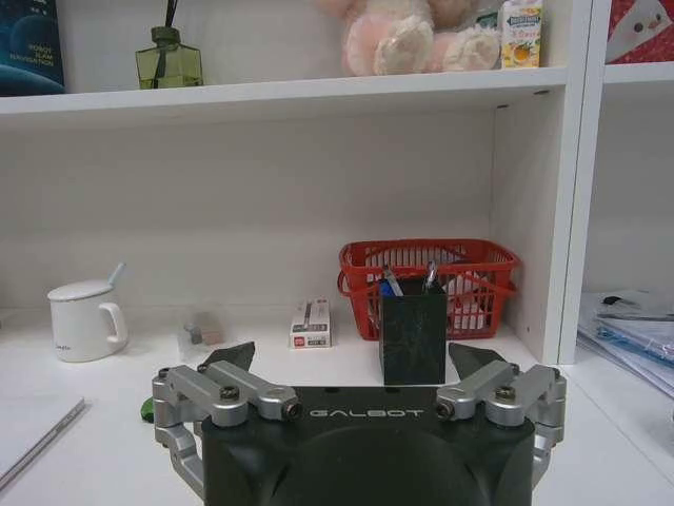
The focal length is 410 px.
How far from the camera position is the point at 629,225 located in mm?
698

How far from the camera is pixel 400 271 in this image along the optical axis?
1.791 ft

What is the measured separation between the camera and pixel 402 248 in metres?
0.719

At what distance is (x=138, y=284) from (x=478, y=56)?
2.229 ft

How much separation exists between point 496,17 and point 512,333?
427 mm

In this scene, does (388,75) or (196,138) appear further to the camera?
(196,138)

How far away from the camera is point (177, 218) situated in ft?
2.435

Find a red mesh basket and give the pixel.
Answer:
[480, 283]

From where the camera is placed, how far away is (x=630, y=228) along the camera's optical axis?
2.293ft

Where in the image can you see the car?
(145, 408)

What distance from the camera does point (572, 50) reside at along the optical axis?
0.427 m

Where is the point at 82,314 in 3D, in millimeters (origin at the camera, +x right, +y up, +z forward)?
(-339, -79, 556)

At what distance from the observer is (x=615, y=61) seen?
0.569 m

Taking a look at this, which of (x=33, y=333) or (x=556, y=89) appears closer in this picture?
(x=556, y=89)

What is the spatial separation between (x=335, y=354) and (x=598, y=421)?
12.05 inches

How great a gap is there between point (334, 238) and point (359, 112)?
223 millimetres

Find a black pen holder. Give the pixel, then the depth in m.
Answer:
[412, 331], 0.465 m

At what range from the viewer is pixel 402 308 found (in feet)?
1.505

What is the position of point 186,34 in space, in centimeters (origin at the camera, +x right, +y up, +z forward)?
(-23.9, 36.6, 67.0)

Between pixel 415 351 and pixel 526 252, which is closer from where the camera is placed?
pixel 415 351
